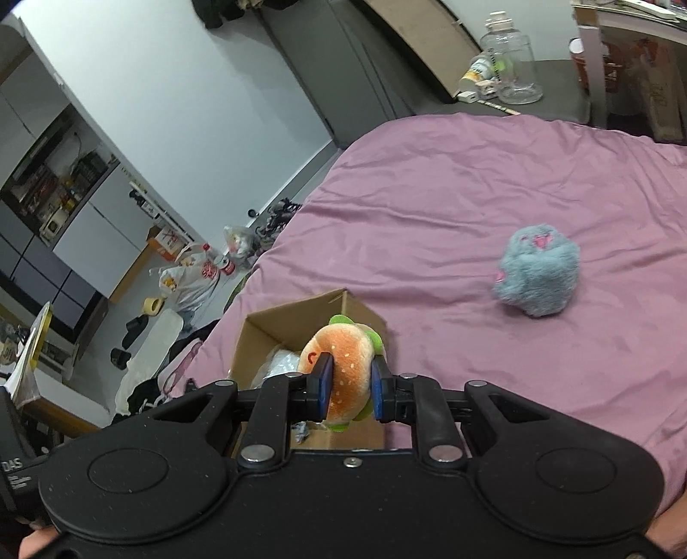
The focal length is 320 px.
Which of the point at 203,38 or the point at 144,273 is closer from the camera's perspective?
the point at 203,38

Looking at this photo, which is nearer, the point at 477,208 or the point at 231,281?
the point at 477,208

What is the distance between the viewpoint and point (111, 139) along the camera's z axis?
901mm

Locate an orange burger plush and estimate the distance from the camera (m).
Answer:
[346, 379], 0.126 m

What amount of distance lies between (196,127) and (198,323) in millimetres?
878

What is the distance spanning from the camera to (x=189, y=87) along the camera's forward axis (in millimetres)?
1055

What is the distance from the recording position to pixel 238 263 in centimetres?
138.6

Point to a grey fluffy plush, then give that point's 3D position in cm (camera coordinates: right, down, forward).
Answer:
[537, 271], at (16.4, -1.1, 25.2)

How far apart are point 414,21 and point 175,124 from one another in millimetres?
1008

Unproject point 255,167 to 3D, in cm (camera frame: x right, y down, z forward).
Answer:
(-46.5, -55.4, 141.5)

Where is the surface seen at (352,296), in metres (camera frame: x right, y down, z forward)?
(0.000, 0.012, 0.310)

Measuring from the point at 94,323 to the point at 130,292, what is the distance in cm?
64.2

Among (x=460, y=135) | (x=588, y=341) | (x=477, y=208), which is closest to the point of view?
(x=588, y=341)

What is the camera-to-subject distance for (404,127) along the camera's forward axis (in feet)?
2.05

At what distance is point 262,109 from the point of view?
1.34 m

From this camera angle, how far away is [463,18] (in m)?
0.71

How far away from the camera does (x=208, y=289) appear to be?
4.623 ft

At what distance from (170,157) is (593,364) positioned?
4.783 ft

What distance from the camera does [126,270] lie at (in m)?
2.04
